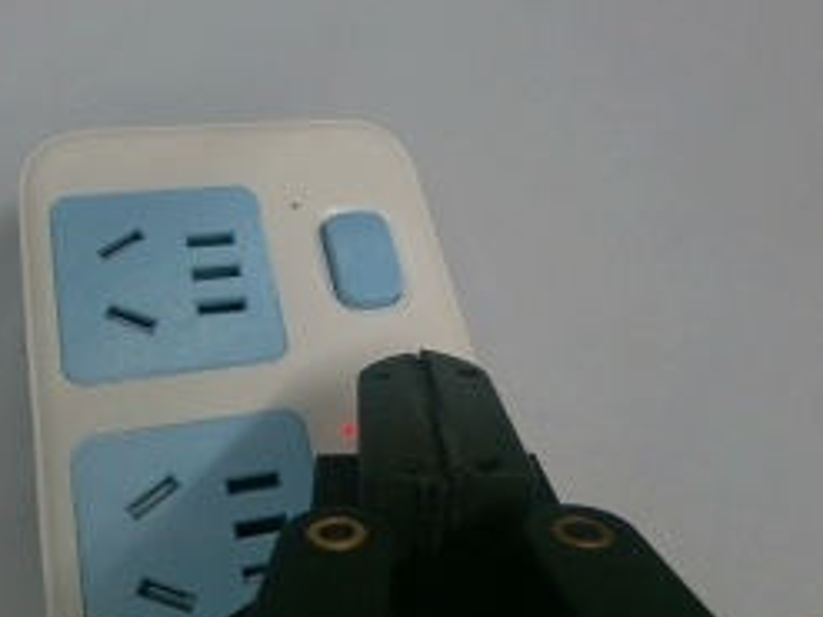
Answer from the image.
Judging from the image, how far is the power strip at column 234, row 261 from the small blue button at column 361, row 258? (in meters) Roughly is fine. -> 0.02 m.
How far away from the viewer does the power strip sit? (in meters) Roughly is fine. -> 0.12 m.
What's the distance to the small blue button at column 361, row 258 from the camera position? (in meters) Roughly is fine. -> 0.12 m.
